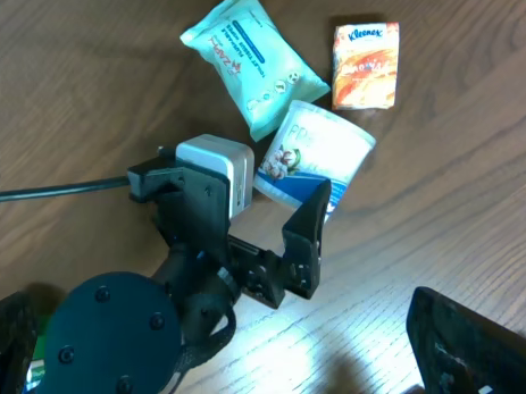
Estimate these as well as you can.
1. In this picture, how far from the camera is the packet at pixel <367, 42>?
32.3 cm.
